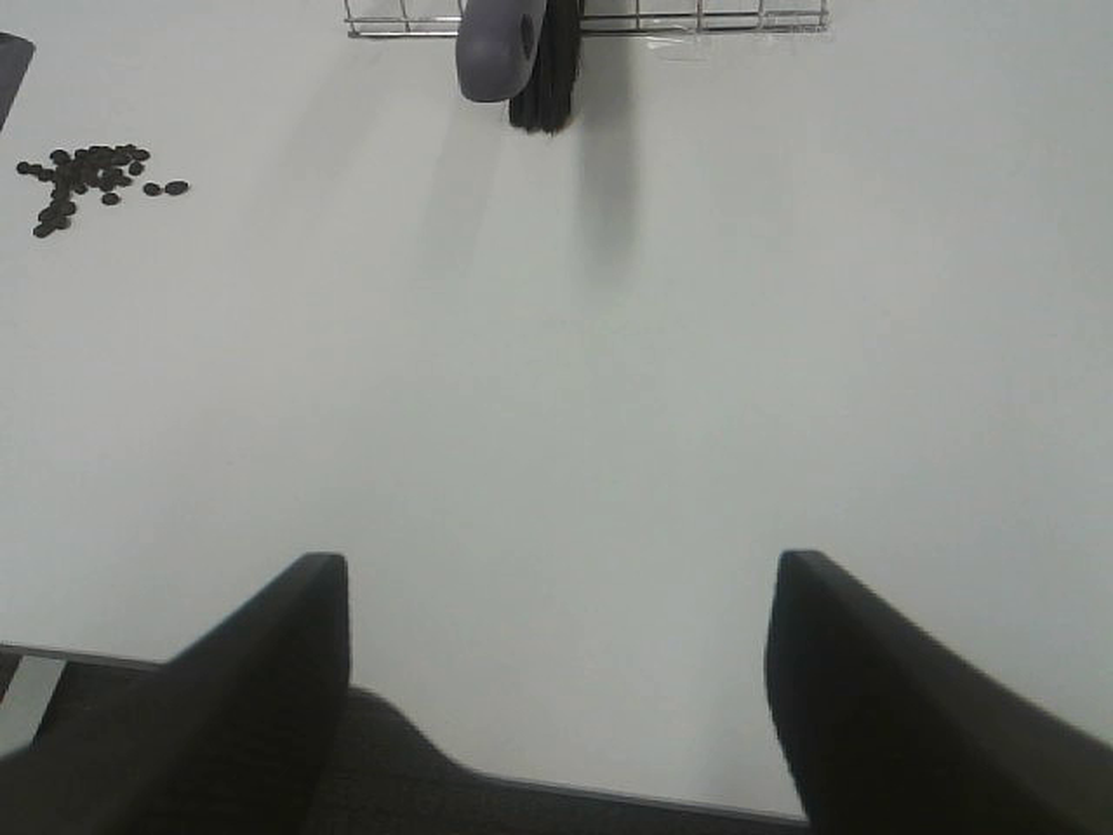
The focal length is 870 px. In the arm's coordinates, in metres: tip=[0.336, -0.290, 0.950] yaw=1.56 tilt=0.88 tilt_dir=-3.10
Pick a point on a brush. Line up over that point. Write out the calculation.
Brush: pixel (550, 84)
Going straight down, the gripper lands at: (580, 780)
Error right in the picture ~ -0.011 m
Error up in the picture ~ 0.361 m
Picture right, in the arm's axes = (cos(yaw), sin(yaw)) = (cos(1.56), sin(1.56)) = (0.011, 1.000)
Picture up, in the arm's axes = (-sin(yaw), cos(yaw)) = (-1.000, 0.011)
Move = error right * picture right + error up * picture up = -0.011 * (0.011, 1.000) + 0.361 * (-1.000, 0.011) = (-0.361, -0.007) m
Goal = tip + move = (0.336, -0.290) + (-0.361, -0.007) = (-0.025, -0.297) m
Length of the move = sqrt((-0.361)**2 + (-0.007)**2) = 0.361 m
Lined up already (within 0.02 m)? 0.361 >= 0.02, so no
